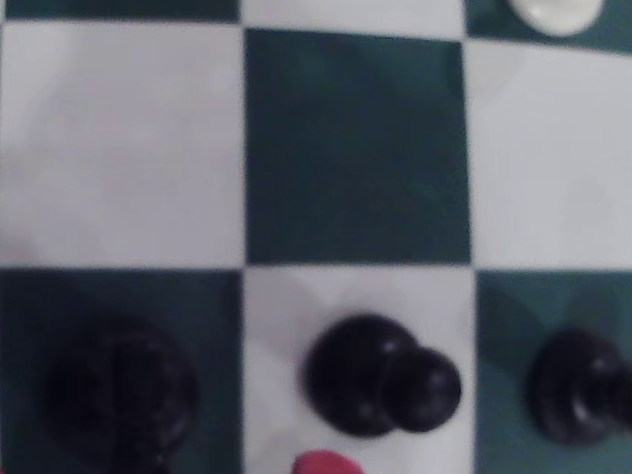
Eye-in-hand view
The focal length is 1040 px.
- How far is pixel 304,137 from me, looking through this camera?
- 158 millimetres
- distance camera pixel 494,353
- 163 millimetres
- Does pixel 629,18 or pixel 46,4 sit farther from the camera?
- Pixel 629,18
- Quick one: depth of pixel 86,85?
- 151 millimetres
